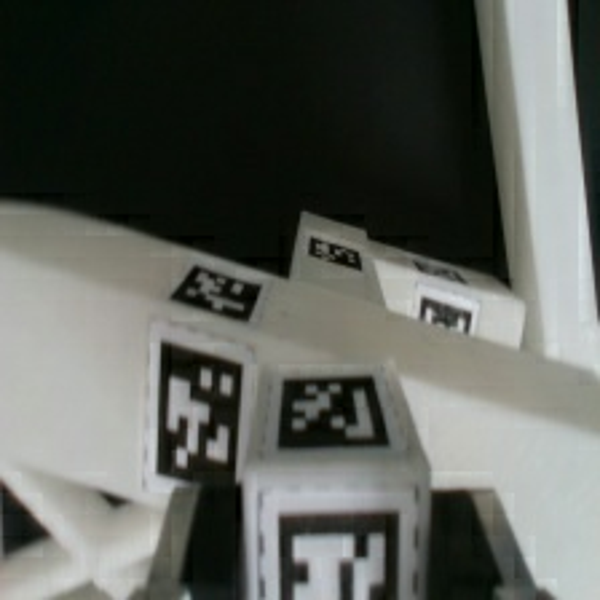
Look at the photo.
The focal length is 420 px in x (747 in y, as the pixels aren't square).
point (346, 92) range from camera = 18.4 cm
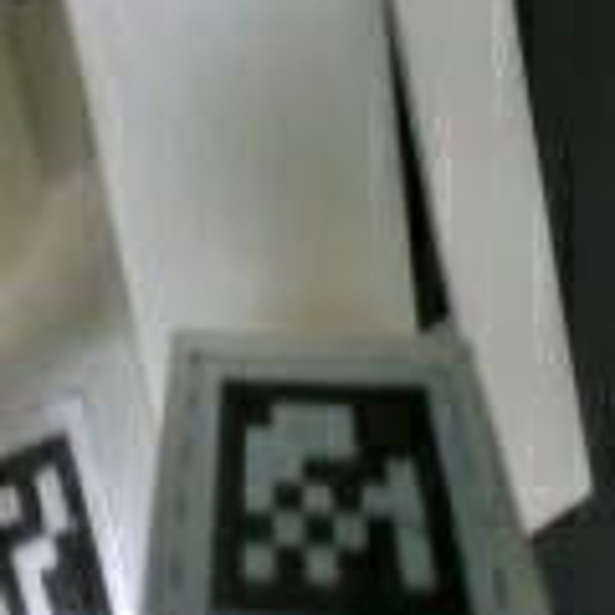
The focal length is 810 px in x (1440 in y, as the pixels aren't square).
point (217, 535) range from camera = 6.8 cm
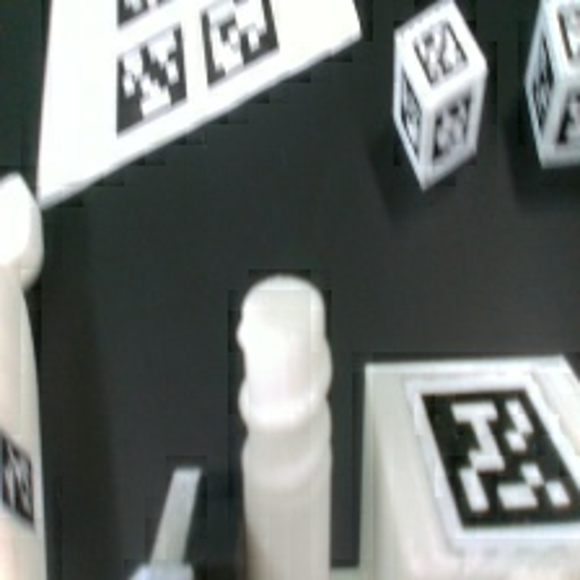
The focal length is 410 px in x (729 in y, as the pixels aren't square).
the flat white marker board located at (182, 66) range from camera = 26.2 cm
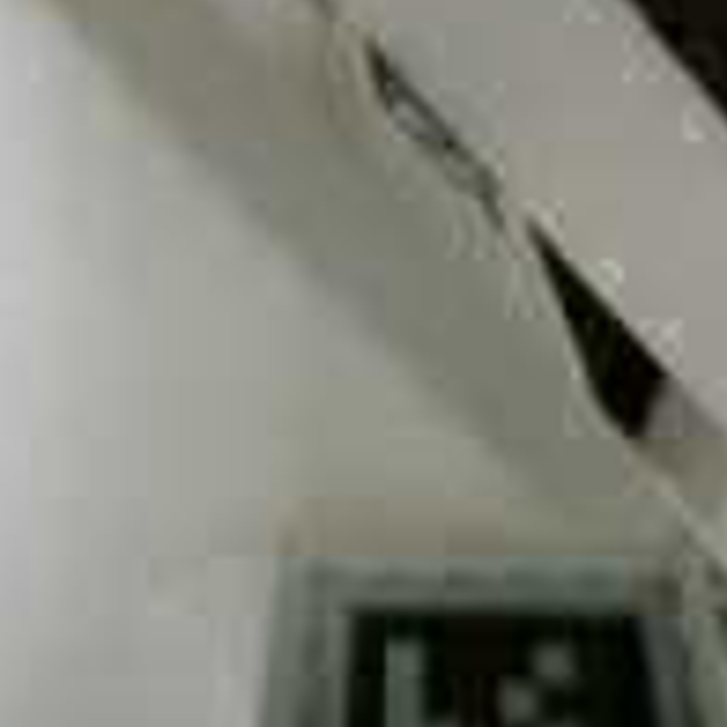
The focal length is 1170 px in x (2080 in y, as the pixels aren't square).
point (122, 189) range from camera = 8.5 cm
